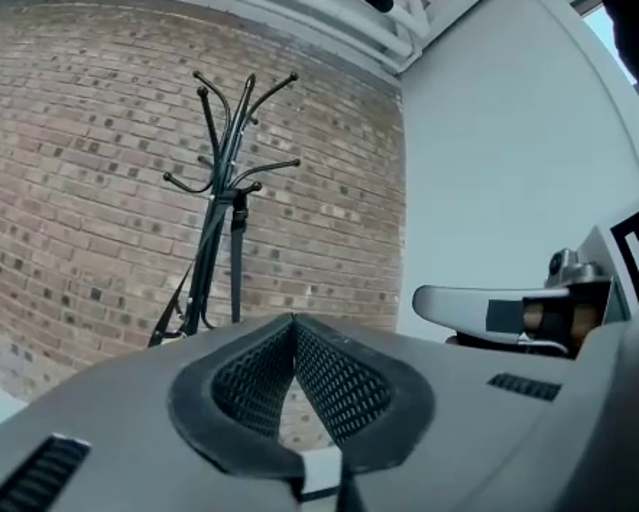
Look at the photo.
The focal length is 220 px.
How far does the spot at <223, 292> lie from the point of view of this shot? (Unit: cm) around 75.8 centimetres
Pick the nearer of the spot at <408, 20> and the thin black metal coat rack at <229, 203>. the thin black metal coat rack at <229, 203>
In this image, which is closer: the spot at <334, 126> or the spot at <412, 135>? the spot at <334, 126>
